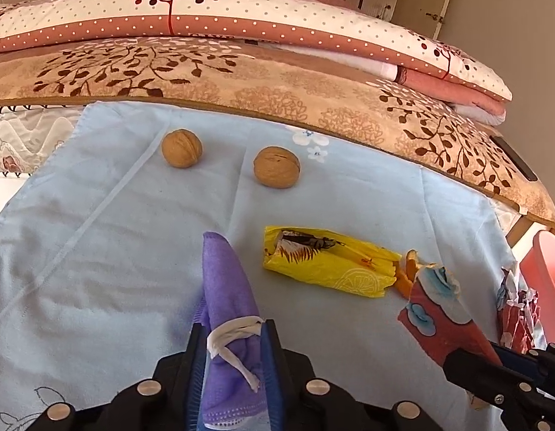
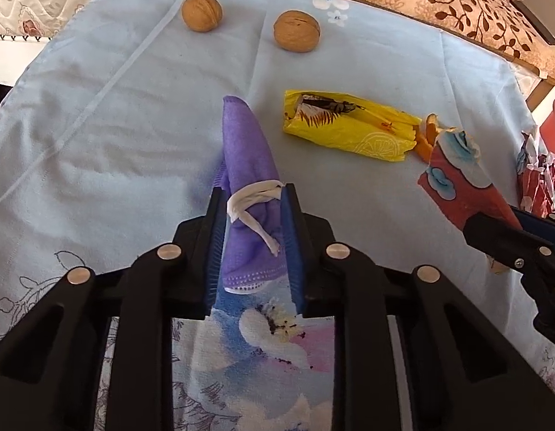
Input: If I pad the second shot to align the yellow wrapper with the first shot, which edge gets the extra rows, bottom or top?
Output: top
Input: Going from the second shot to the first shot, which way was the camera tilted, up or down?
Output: up
